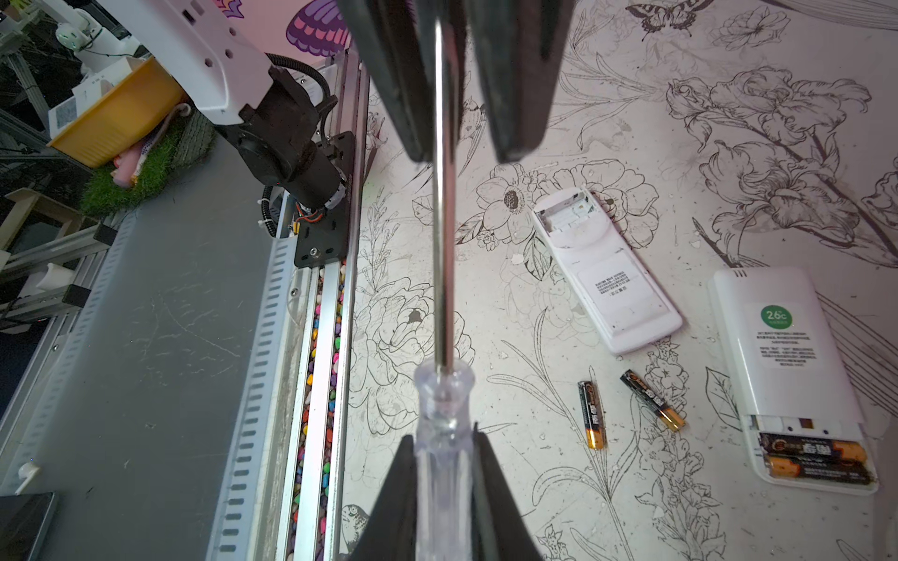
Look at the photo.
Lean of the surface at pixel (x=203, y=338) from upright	90°
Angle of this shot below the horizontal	61°
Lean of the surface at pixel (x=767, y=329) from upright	88°
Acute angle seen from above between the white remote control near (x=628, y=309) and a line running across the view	71°
